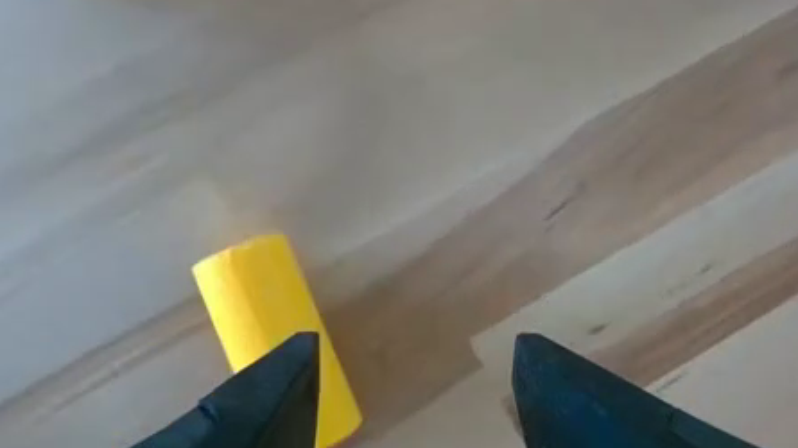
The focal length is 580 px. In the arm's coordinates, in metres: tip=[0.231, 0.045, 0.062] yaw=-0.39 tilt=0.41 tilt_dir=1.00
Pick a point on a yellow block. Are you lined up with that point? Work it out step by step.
Yellow block: pixel (251, 280)
Where the gripper would land: (388, 335)
Offset right in the picture ~ -0.040 m
Offset up in the picture ~ 0.017 m
Picture right, in the arm's axes = (cos(yaw), sin(yaw)) = (cos(-0.39), sin(-0.39)) = (0.925, -0.380)
Picture up, in the arm's axes = (-sin(yaw), cos(yaw)) = (0.380, 0.925)
Move = offset right * picture right + offset up * picture up = -0.040 * (0.925, -0.380) + 0.017 * (0.380, 0.925) = (-0.031, 0.031) m
New position = tip + move = (0.231, 0.045) + (-0.031, 0.031) = (0.200, 0.076) m
Distance to move = sqrt((-0.031)**2 + 0.031**2) = 0.044 m
Lined up (within 0.02 m)? 0.044 >= 0.02, so no
